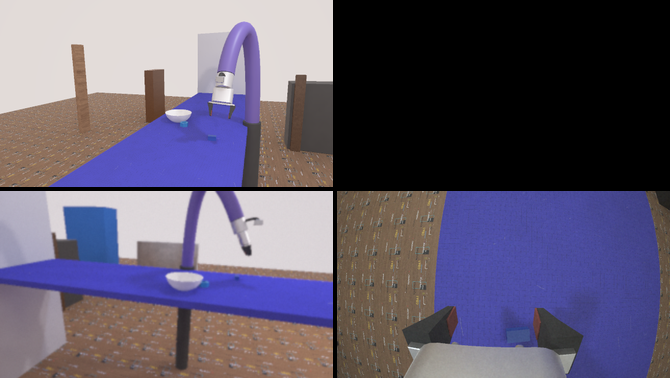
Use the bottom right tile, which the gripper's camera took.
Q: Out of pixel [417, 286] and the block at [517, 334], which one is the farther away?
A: Pixel [417, 286] is more distant.
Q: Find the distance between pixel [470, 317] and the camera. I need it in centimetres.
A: Roughly 25.3 centimetres.
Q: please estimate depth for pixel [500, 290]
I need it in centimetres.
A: Somewhere near 25.7 centimetres.
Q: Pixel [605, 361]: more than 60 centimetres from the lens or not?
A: No.
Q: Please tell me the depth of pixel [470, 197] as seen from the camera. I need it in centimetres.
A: 26.0 centimetres, roughly.
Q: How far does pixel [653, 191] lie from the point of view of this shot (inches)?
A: Somewhere near 42.7 inches.
